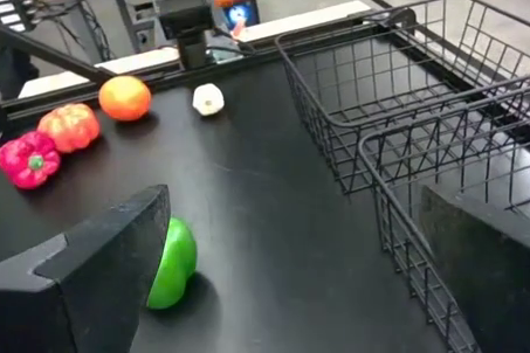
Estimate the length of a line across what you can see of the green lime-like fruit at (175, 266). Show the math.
Physical size ≈ 7.1 cm
Edge pixels: (164, 307), (187, 226)
Size in pixels = √((187 − 164)² + (307 − 226)²) = 84 px
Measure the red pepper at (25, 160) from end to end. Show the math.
Physical size ≈ 7.1 cm
Edge pixels: (9, 177), (49, 138)
Size in pixels = √((49 − 9)² + (177 − 138)²) = 56 px
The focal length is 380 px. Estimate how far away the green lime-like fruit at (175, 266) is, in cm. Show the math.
Distance = focal length × physical size ÷ size in pixels = 380 × 7.1 ÷ 84 = 32.1 cm
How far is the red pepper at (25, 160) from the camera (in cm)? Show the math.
Distance = focal length × physical size ÷ size in pixels = 380 × 7.1 ÷ 56 = 48.2 cm
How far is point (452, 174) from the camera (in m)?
0.436
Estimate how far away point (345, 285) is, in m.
0.347
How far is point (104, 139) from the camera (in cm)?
58.9
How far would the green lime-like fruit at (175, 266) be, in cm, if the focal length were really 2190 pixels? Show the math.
Distance = focal length × physical size ÷ size in pixels = 2190 × 7.1 ÷ 84 = 185.1 cm
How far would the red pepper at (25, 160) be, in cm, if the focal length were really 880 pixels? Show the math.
Distance = focal length × physical size ÷ size in pixels = 880 × 7.1 ÷ 56 = 111.6 cm
